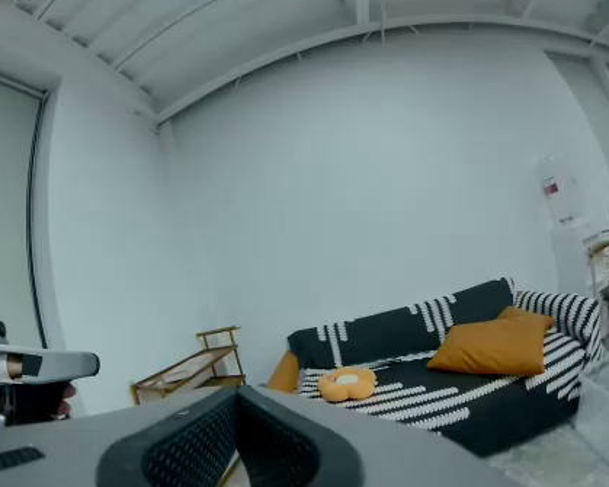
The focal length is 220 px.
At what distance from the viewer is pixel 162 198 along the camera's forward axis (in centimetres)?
153.7

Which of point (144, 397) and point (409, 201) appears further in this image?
point (409, 201)

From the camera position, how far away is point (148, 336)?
976 millimetres

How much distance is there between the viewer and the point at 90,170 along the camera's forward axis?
35.87 inches

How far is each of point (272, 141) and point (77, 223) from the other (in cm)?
146.4

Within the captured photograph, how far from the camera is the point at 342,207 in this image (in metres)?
1.586

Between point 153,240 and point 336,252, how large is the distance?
1.274 m

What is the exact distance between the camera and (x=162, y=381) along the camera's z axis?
77.3 centimetres

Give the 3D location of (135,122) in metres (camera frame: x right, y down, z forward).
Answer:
(-1.356, -1.130, 1.471)

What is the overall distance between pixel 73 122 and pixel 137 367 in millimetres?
1564

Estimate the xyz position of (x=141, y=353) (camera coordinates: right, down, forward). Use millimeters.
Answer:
(-862, 594, 879)

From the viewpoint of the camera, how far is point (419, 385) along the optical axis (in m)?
0.923

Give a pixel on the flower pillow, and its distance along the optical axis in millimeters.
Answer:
(345, 384), 982 millimeters

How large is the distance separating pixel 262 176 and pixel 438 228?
129.2cm

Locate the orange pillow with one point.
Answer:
[490,340]

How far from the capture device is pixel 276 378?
101.2 cm

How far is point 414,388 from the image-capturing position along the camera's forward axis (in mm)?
908

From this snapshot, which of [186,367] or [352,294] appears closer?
[186,367]

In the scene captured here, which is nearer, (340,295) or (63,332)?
(63,332)
